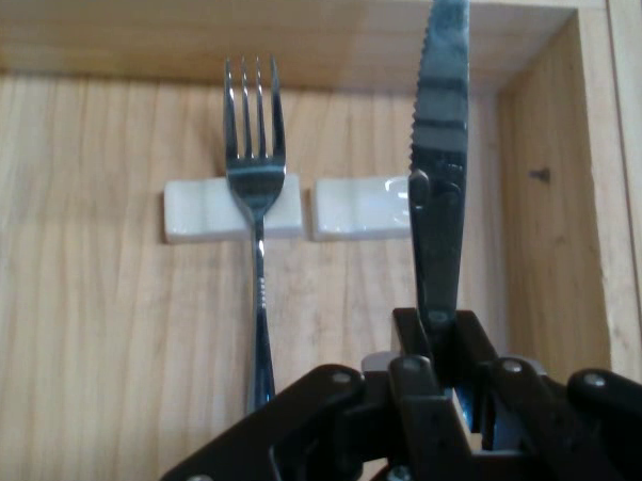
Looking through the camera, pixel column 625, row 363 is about 0.272 meters away.
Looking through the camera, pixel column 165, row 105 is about 0.385 meters away.
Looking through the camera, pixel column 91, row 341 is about 0.346 meters away.
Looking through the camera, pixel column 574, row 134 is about 0.316 meters away.
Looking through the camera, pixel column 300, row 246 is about 0.369 meters away.
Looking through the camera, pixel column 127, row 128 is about 0.380 meters away.
